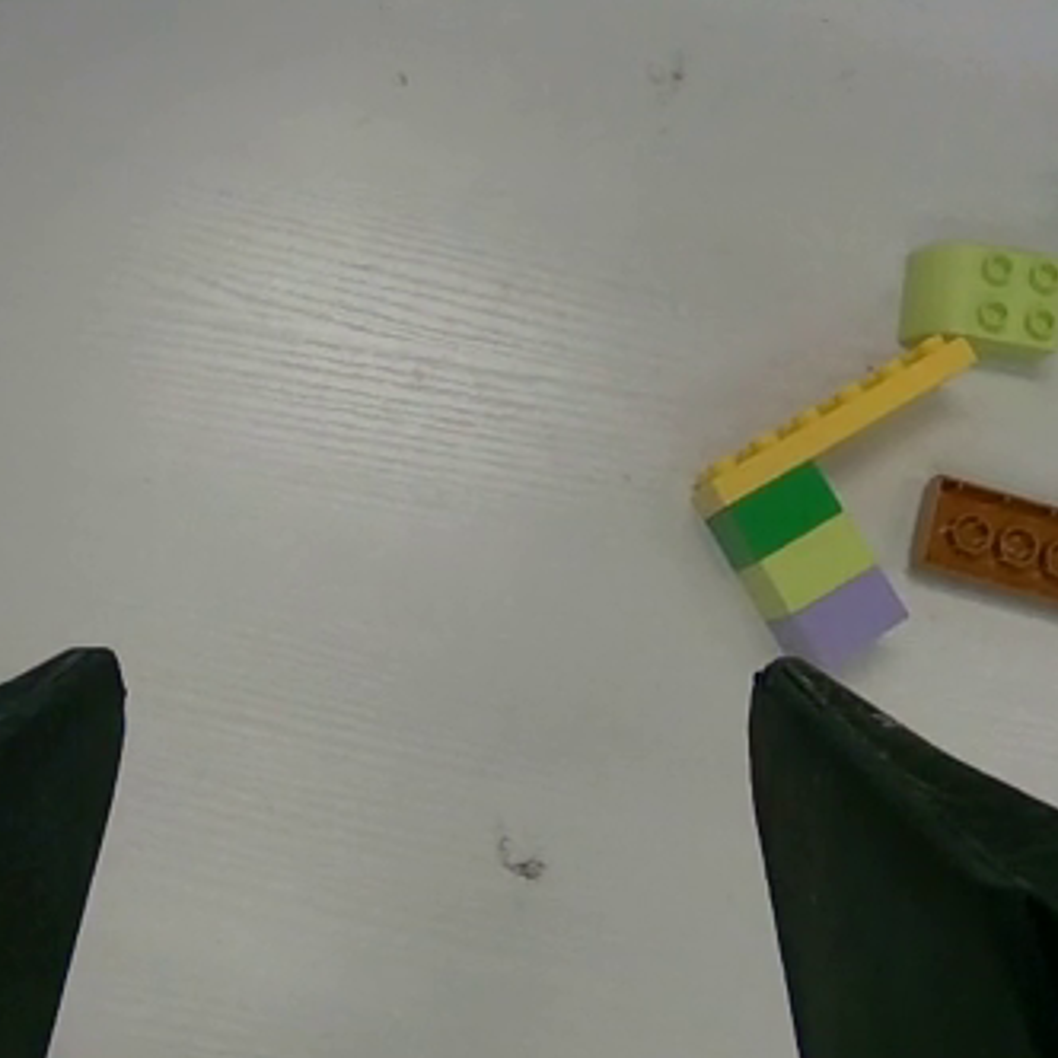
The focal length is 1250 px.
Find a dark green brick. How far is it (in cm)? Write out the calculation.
Location: (798, 501)
Endpoints: (722, 545), (827, 485)
Apparent span = sqrt((827 - 722)^2 + (545 - 485)^2) = 121 px
Real span: about 3.7 cm
Distance from the camera = focal length * real span / apparent span = 1250 * 3.7 / 121 = 38.2 cm
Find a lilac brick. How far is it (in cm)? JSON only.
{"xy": [836, 629], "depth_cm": 37.5}
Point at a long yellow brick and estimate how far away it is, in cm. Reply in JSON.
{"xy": [941, 358], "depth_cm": 38.8}
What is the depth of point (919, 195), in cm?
42.7
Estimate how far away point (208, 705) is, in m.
0.40
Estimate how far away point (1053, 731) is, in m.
0.40
